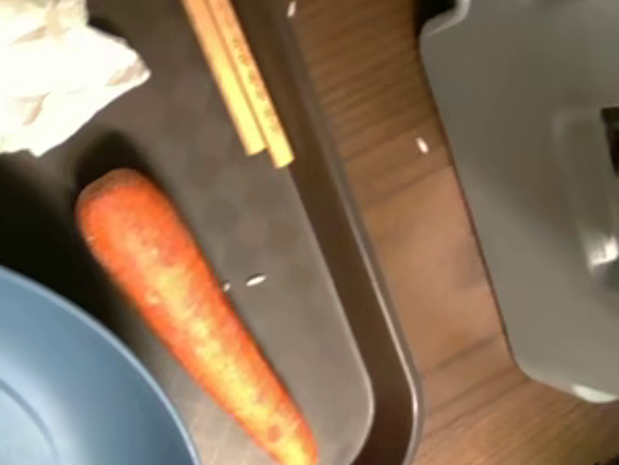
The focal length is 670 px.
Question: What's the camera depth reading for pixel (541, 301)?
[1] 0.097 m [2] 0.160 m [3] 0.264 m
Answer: 3

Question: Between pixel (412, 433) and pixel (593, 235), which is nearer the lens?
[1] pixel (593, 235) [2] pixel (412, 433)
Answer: 1

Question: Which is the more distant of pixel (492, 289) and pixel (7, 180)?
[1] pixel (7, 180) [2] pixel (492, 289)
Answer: 2

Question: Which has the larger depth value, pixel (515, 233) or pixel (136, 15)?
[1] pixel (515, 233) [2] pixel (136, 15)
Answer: 1

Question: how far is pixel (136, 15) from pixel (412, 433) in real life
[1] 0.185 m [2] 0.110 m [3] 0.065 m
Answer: 1

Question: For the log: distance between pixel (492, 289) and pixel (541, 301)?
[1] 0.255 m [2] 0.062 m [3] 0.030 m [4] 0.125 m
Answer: 3

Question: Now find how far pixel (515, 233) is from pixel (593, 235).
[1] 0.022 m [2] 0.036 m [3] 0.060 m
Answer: 2

